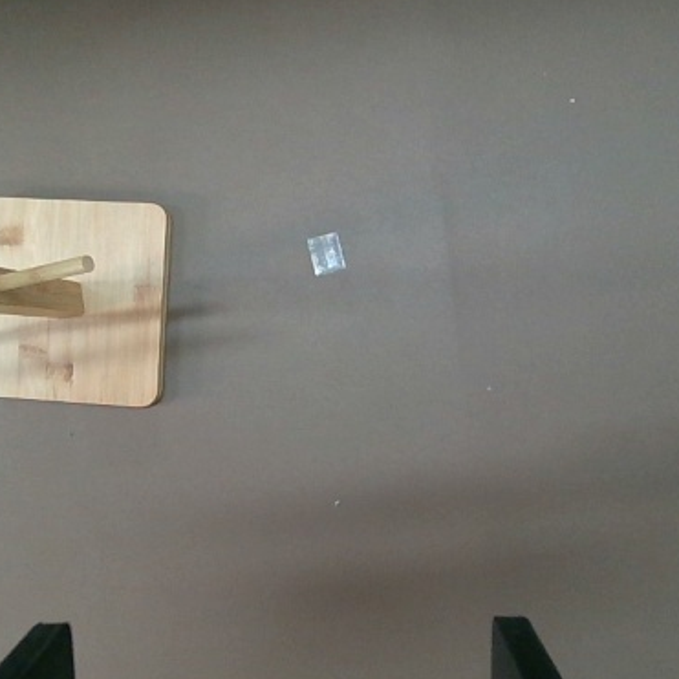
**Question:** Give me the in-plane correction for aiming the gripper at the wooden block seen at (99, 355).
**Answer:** 18 cm to the left / 4 cm up

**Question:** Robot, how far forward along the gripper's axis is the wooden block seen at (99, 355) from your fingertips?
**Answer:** 40 cm

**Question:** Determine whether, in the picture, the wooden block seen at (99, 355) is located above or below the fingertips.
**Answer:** above

